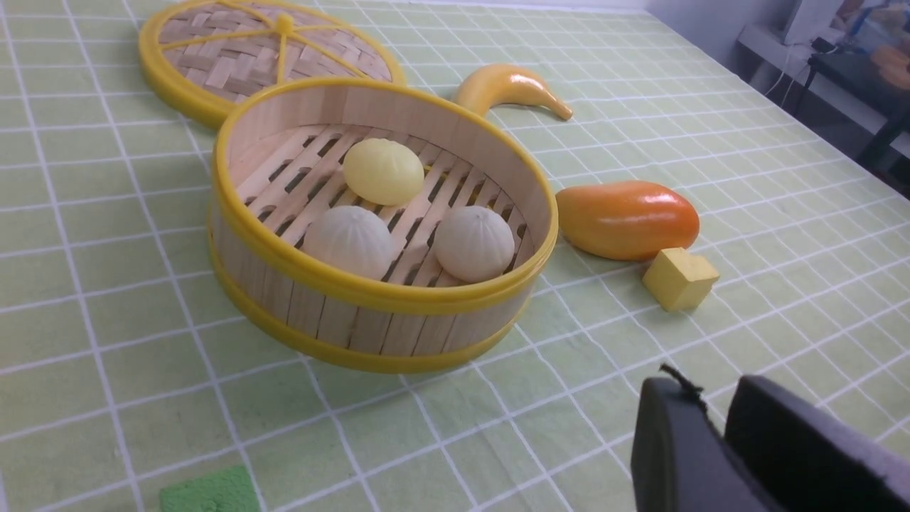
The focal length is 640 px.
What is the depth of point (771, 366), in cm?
49.3
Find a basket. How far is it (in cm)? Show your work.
Location: (412, 322)
Edges: (212, 193), (545, 261)
Size in the image = √((545 − 212)² + (261 − 193)²) = 340 px
Actual size ≈ 19.0 cm
Distance = focal length × actual size / size in the image = 640 × 19.0 / 340 = 35.8 cm
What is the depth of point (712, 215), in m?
0.65
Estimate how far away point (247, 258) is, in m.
0.34
